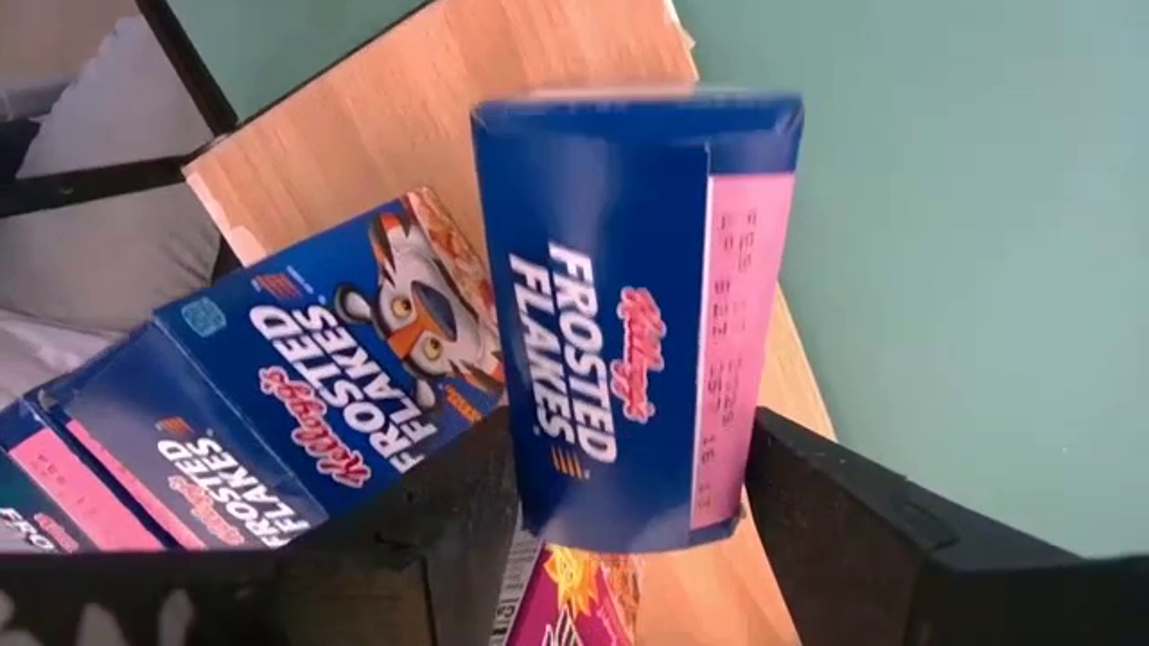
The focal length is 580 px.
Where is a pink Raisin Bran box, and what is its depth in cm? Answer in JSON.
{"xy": [568, 600], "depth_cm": 18.5}
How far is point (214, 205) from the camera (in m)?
0.23
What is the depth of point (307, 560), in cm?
3.8
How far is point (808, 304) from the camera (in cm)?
24.5
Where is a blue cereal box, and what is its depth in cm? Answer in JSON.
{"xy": [636, 182], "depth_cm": 6.5}
